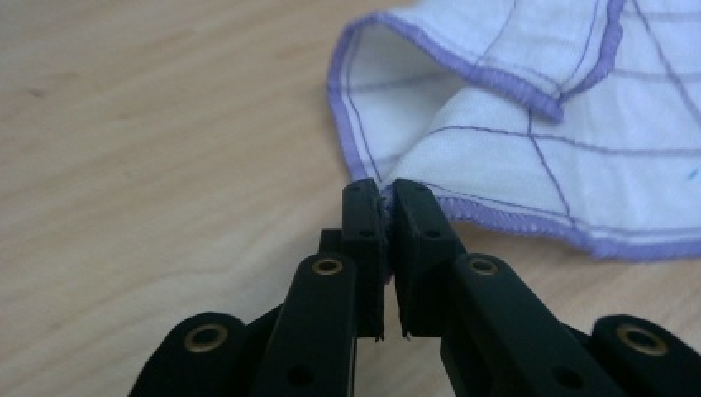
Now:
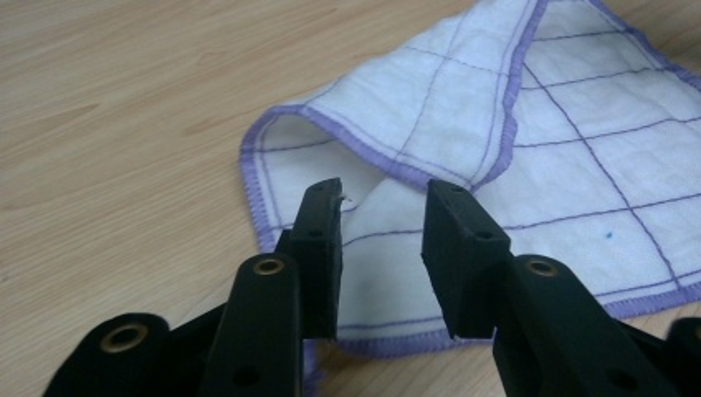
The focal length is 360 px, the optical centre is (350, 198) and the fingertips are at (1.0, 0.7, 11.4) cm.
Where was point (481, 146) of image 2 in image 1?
[578, 50]
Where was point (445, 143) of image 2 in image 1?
[535, 45]
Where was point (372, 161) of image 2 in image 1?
[451, 65]
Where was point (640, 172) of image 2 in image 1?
out of view
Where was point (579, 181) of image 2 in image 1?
[667, 117]
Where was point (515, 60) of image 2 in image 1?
out of view
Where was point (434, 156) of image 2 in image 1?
[522, 58]
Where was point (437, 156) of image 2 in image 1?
[525, 58]
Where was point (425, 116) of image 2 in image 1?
[514, 24]
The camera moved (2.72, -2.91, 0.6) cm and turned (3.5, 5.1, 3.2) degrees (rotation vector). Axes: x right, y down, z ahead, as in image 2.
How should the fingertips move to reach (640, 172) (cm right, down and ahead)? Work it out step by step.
Match in image 1: out of view, so can't triangulate
Depth ≈ 18.4 cm
Right of the camera ≈ 15.0 cm
Down from the camera ≈ -1.3 cm
Offset = (right, down, depth) - fingertips = (15.0, -1.3, 18.4) - (1.0, 0.7, 11.4) = (14.0, -2.0, 7.0) cm
If I closed now, would that point be between the fingertips? no
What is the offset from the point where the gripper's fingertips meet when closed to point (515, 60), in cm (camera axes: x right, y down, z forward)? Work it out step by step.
Match in image 1: out of view, so can't triangulate
Depth ≈ 20.8 cm
Right of the camera = (x - centre x) × depth / focal length = (515 - 350) × 20.8 / 360 = 9.5 cm
Down from the camera = (y - centre y) × depth / focal length = (60 - 198) × 20.8 / 360 = -8.0 cm
Offset = (right, down, depth) - fingertips = (9.5, -8.0, 20.8) - (1.0, 0.7, 11.4) = (8.5, -8.7, 9.4) cm
If I closed now, would that point be between the fingertips? no
